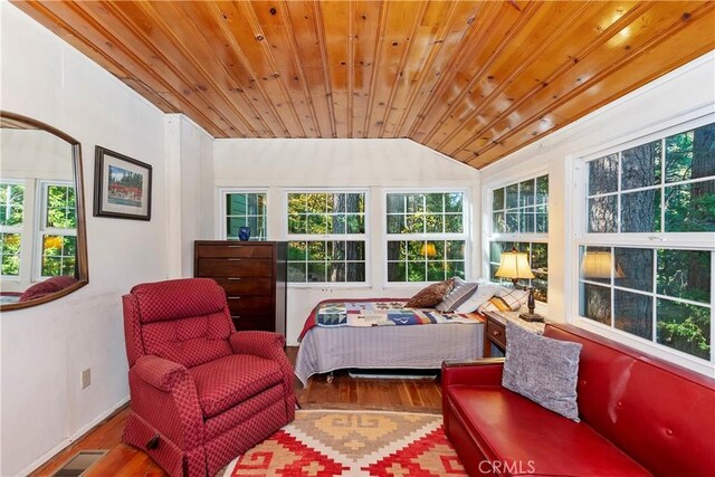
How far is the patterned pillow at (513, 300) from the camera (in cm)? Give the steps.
Edge pixels: (495, 295), (527, 295)
Real size: about 27.7 cm
Size in pixels = 527 - 495 = 32 px
Focal length: about 320 px
Depth = focal length * real size / size in pixels = 320 * 27.7 / 32 = 277.0 cm
